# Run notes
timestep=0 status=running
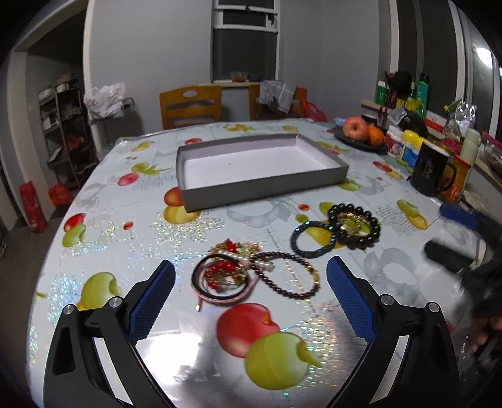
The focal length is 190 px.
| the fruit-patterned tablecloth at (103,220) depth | 242 mm. |
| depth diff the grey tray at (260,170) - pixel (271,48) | -783 mm. |
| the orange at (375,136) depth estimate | 498 mm. |
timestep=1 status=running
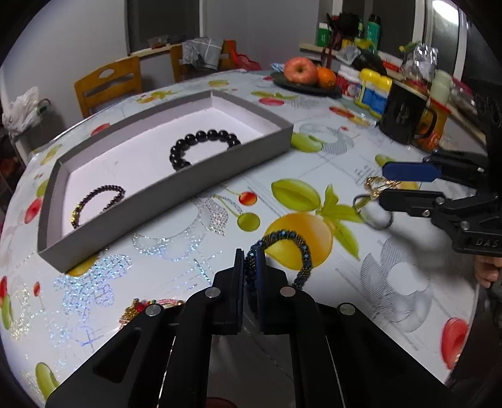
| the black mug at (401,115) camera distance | 250 mm. |
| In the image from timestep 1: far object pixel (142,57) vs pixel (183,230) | Pixel (142,57). |
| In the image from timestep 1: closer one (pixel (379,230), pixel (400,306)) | Pixel (400,306). |
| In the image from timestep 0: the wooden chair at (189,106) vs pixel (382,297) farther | The wooden chair at (189,106). |
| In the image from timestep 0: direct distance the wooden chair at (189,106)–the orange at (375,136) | 1159 mm. |
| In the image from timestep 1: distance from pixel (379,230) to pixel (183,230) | 179 mm. |
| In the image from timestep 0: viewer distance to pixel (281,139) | 452 mm. |
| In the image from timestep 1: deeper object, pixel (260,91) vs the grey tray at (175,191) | Pixel (260,91). |
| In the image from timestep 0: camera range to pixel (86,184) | 331 mm. |
